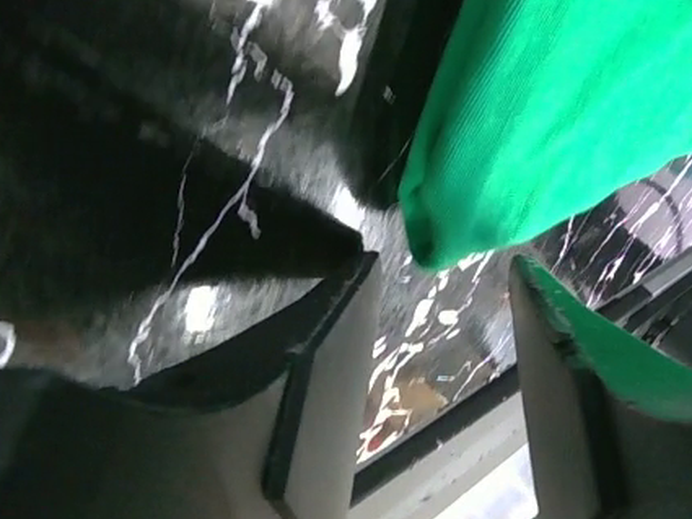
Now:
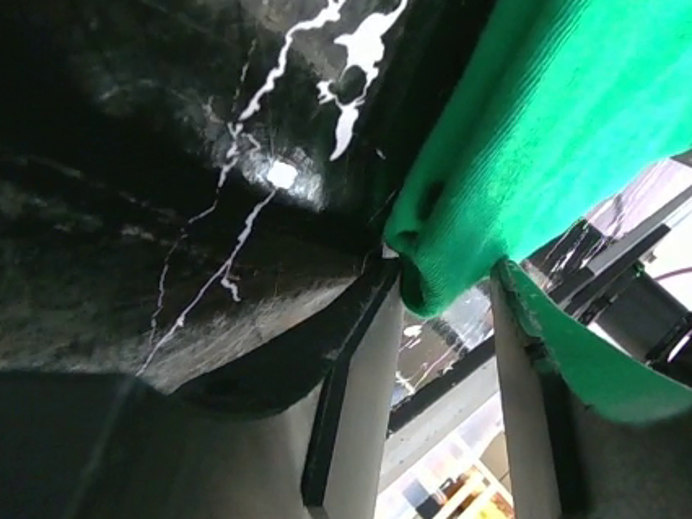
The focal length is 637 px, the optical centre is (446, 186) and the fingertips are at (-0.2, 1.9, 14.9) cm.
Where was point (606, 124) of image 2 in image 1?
[621, 83]
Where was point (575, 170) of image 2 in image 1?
[594, 132]
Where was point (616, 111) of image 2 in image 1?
[630, 70]
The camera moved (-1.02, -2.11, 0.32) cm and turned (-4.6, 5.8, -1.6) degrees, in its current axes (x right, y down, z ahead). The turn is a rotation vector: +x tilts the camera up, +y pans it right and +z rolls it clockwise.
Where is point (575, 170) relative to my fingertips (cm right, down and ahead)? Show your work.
In image 1: (594, 132)
Lens distortion: small
Without the rotation = (594, 132) rotated by (4.6, -5.8, 1.6) degrees = (531, 85)
Parallax in y = 85 - 170 = -85 px
Pixels from centre = 85 - 186 = -101 px
Depth = (focal length * move down - pixels from centre * move ahead) / parallax = (637 * (-2.11) - (-101) * 0.32) / (-85) = (-1344.07 - (-32.32)) / (-85) = -1311.75 / (-85) = 15.4 cm
Right of the camera = (x - centre x) * depth / focal length = (575 - 446) * 15.4 / 637 = 3.1 cm
Down from the camera = (y - centre y) * depth / focal length = (170 - 186) * 15.4 / 637 = -0.4 cm
Offset = (right, down, depth) - fingertips = (3.1, -0.4, 15.4) - (-0.2, 1.9, 14.9) = (3.3, -2.3, 0.5) cm
Between the fingers? no
